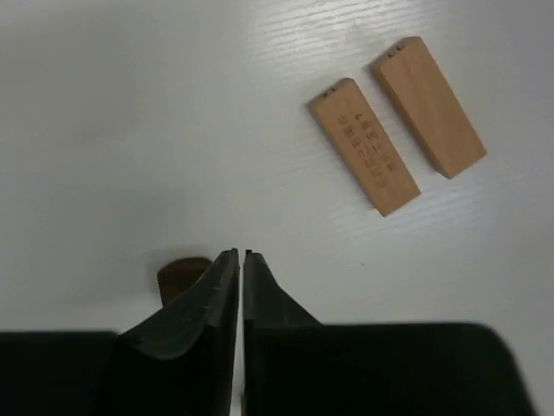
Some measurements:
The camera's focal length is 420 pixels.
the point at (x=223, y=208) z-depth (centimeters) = 24.1
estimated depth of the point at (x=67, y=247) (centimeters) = 24.0
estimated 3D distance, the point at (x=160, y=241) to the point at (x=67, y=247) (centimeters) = 5.4
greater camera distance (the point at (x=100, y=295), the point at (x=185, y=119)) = point at (x=100, y=295)
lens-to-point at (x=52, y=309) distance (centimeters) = 25.4
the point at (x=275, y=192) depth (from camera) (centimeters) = 24.1
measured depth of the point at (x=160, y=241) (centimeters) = 24.5
